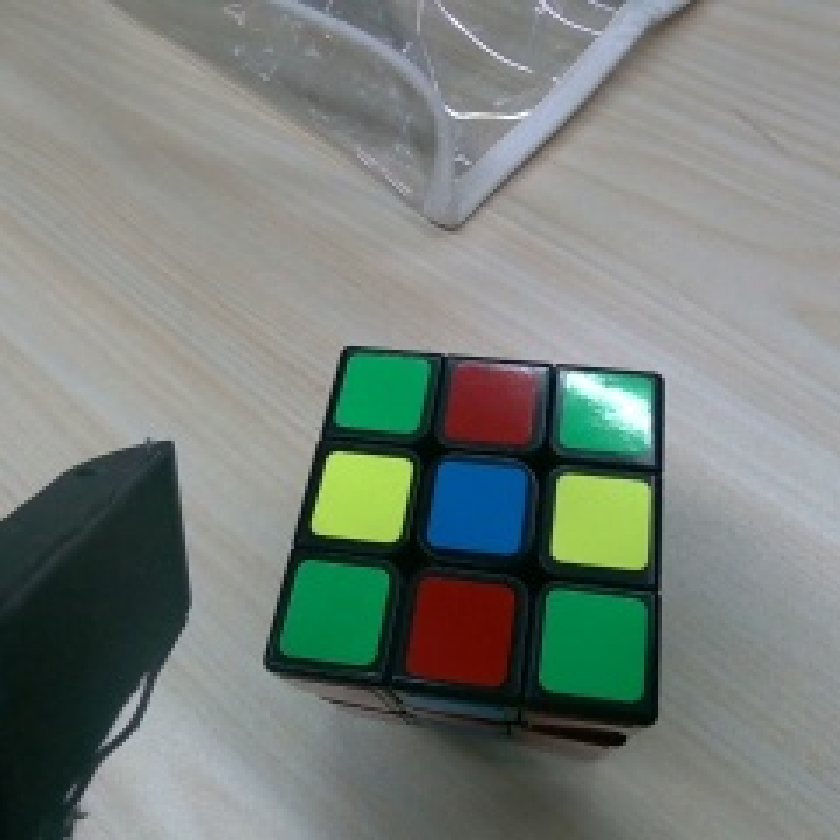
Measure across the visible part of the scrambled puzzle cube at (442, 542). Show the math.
Real size ≈ 5.5 cm
Endpoints: (298, 530), (657, 561)
Size in the image = √((657 - 298)² + (561 - 530)²) = 360 px
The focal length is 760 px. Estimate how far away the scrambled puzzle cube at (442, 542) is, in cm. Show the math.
Depth = focal length × real size / size in the image = 760 × 5.5 / 360 = 11.6 cm
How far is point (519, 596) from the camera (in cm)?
11.1
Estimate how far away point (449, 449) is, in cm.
12.3
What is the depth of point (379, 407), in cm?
12.7
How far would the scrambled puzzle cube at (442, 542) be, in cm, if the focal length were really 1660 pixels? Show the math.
Depth = focal length × real size / size in the image = 1660 × 5.5 / 360 = 25.4 cm
